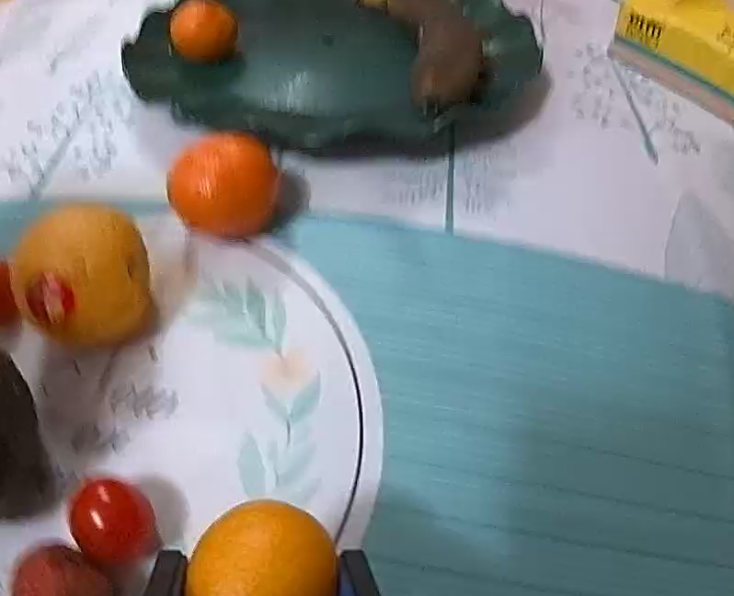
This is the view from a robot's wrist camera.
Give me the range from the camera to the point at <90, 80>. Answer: 32.5 cm.
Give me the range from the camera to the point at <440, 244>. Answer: 23.4 cm.
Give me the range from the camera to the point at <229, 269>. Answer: 22.4 cm.
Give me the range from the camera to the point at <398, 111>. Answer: 27.1 cm.
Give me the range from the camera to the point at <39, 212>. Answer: 24.9 cm.
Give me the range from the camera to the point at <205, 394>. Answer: 19.0 cm.
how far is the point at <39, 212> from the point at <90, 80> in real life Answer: 13.0 cm.
